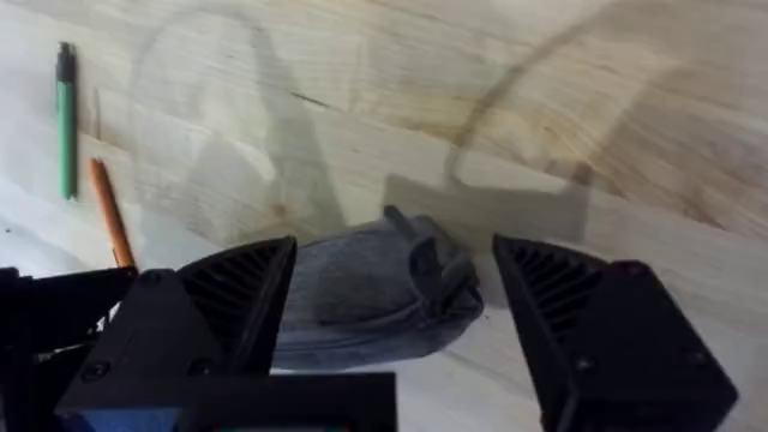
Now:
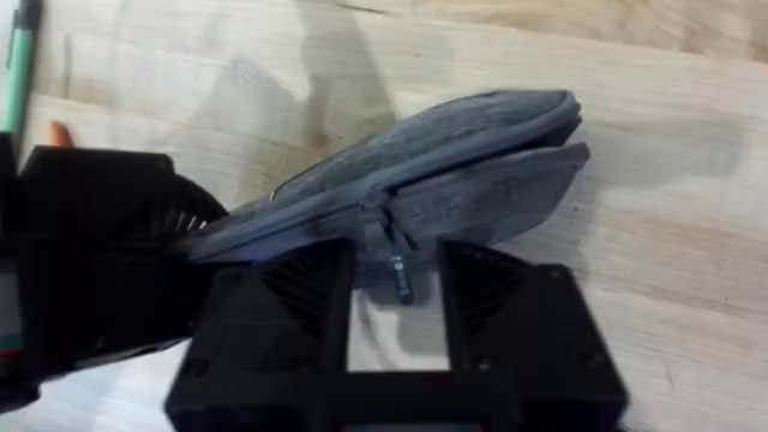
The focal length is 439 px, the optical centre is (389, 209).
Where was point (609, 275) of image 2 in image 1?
[510, 376]
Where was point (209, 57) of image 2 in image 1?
[194, 123]
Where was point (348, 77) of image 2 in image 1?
[299, 160]
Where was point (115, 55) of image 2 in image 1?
[129, 110]
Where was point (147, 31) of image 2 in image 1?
[148, 94]
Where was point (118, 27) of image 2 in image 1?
[128, 86]
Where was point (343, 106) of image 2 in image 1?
[296, 184]
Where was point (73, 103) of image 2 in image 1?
[105, 144]
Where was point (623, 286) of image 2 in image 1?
[522, 388]
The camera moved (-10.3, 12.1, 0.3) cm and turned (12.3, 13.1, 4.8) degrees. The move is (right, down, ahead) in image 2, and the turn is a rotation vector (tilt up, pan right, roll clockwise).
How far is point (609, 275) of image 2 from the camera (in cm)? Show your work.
Match in image 1: (510, 376)
Lens distortion: small
Without the rotation = (510, 376) rotated by (-12.3, -13.1, -4.8) degrees = (432, 478)
Disparity in y = 478 - 275 = 203 px
Pixels from centre = 478 - 209 = 269 px
Depth = (focal length · move down - pixels from centre · move ahead) / disparity = (439 · 12.1 - 269 · 0.3) / 203 = (5311.9 - 80.7) / 203 = 5231.2 / 203 = 25.8 cm
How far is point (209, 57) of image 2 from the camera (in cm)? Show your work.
Match in image 1: (194, 123)
Lens distortion: small
Without the rotation = (194, 123) rotated by (-12.3, -13.1, -4.8) degrees = (58, 236)
Disparity in y = 236 - 57 = 179 px
Pixels from centre = 236 - 209 = 27 px
Depth = (focal length · move down - pixels from centre · move ahead) / disparity = (439 · 12.1 - 27 · 0.3) / 179 = (5311.9 - 8.1) / 179 = 5303.8 / 179 = 29.6 cm
